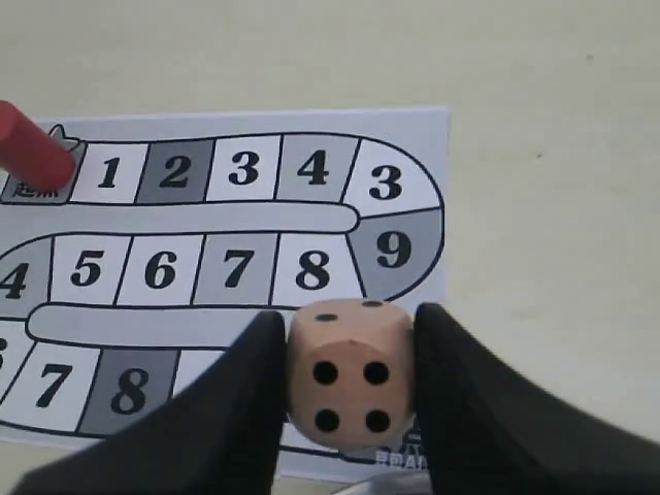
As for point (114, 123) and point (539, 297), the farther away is point (114, 123).
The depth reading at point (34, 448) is 271 mm.
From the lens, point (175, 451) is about 62 mm away.
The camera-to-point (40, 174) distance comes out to 326 mm.
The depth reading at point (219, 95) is 350 mm.
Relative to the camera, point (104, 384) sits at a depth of 279 mm.
